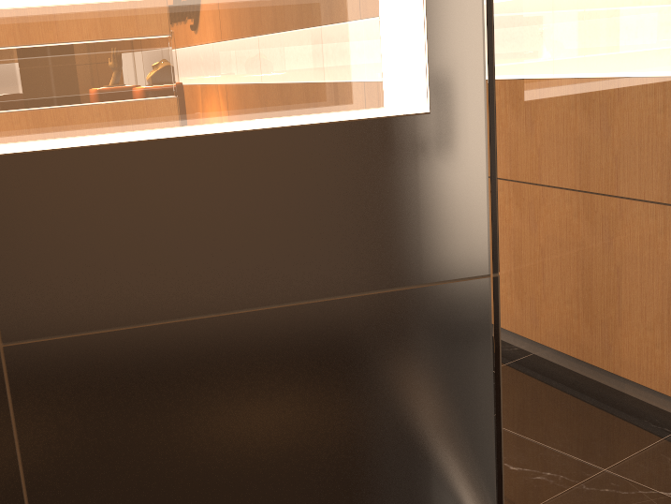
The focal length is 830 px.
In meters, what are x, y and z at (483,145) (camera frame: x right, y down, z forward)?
(0.44, -0.32, 2.52)

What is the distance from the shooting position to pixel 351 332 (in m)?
2.52

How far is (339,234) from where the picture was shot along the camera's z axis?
8.02 ft

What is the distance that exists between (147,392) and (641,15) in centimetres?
162

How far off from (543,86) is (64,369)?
1.53 m

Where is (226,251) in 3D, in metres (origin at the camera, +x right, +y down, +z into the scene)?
(-0.31, 0.00, 2.36)

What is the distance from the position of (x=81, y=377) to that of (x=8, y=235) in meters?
0.45

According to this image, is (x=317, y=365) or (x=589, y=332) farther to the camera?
(x=317, y=365)

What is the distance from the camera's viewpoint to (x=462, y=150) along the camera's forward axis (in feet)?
8.20

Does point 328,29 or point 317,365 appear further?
point 317,365

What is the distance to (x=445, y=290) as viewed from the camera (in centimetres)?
258

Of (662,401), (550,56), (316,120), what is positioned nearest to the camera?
(662,401)

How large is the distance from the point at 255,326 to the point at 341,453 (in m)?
0.51

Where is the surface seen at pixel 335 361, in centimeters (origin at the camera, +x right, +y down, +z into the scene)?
(0, 33, 253)

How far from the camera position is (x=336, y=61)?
234 centimetres

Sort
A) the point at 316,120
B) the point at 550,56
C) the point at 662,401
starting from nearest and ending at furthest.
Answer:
the point at 662,401, the point at 550,56, the point at 316,120

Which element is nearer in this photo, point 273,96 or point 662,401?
point 662,401

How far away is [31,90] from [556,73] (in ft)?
4.51

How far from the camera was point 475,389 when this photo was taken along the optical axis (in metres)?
2.68

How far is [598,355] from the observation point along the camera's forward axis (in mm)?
2237

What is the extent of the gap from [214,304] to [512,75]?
1.06 metres

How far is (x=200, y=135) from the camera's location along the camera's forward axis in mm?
2277

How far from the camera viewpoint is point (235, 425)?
8.13 feet
